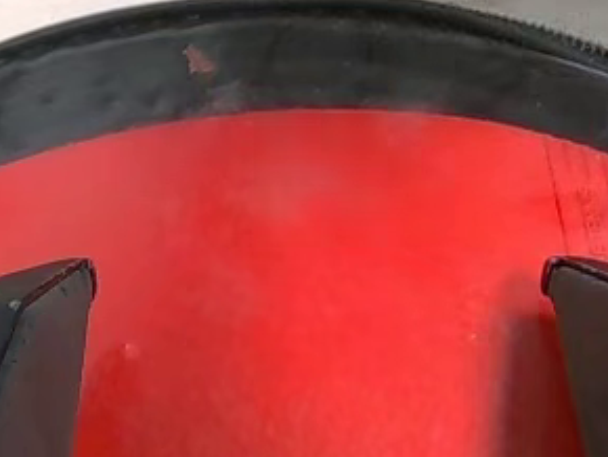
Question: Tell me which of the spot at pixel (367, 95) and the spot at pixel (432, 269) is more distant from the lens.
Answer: The spot at pixel (367, 95).

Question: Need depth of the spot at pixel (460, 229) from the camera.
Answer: 12.3 centimetres.

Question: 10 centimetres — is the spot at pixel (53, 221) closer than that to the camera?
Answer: Nope.

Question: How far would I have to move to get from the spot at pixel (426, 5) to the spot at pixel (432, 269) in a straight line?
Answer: 4.6 centimetres.

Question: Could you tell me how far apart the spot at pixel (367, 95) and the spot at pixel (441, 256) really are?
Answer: 3.5 centimetres.

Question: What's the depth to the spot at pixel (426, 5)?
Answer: 13.7 centimetres.

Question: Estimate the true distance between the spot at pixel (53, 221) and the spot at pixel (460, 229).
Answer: 6.6 centimetres.

